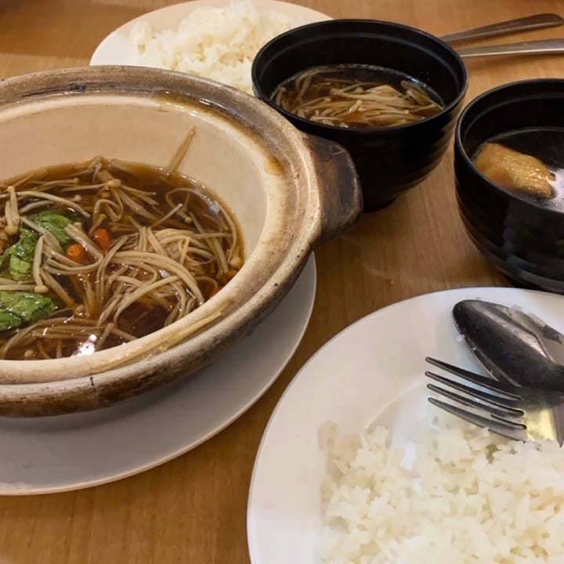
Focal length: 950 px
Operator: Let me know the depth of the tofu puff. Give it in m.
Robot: Approximately 0.483 metres.
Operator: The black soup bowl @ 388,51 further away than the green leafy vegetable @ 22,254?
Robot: Yes.
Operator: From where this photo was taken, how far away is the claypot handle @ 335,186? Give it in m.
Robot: Approximately 0.426 metres.
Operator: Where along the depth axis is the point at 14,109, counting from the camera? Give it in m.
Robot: Approximately 0.480 metres.
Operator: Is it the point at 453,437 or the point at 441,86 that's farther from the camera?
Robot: The point at 441,86.
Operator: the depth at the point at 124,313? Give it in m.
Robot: Approximately 0.442 metres.
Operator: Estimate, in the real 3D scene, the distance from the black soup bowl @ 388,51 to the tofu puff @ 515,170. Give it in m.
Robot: Approximately 0.118 metres.
